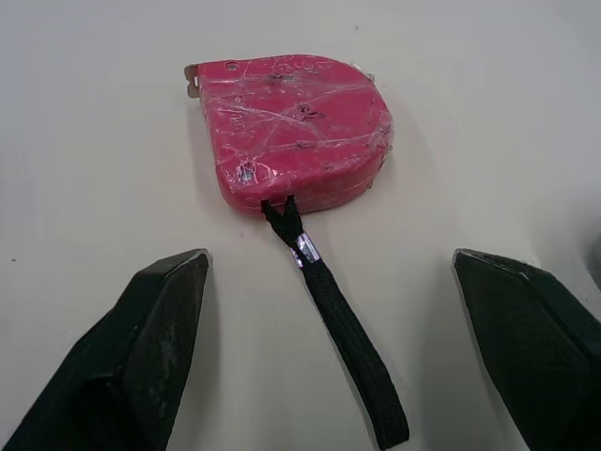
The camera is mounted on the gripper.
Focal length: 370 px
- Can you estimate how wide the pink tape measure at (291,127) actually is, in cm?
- 5 centimetres.
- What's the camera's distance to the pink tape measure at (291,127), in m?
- 0.11 metres.
